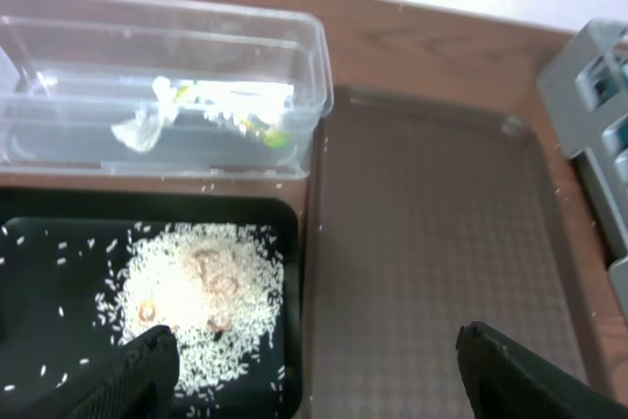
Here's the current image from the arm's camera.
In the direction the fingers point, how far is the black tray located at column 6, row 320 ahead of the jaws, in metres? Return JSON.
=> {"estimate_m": 0.156}
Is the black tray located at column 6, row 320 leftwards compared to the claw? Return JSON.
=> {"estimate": true}
